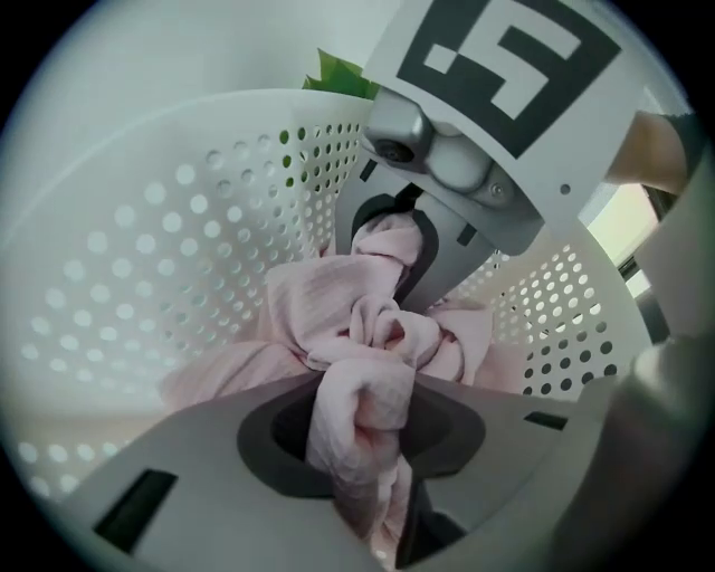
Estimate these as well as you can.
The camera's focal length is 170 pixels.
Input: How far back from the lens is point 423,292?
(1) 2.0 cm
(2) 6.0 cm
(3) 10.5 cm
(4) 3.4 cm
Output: 3
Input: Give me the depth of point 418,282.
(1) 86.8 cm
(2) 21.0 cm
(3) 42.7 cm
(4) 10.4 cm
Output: 4
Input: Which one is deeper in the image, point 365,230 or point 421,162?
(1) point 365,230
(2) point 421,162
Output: 1
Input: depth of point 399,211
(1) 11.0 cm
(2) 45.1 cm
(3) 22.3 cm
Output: 1
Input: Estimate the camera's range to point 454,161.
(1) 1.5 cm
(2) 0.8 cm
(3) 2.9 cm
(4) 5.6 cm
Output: 4
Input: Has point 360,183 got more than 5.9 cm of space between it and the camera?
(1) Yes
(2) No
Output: 1
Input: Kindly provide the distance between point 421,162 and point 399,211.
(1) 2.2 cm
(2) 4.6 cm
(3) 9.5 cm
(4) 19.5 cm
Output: 2
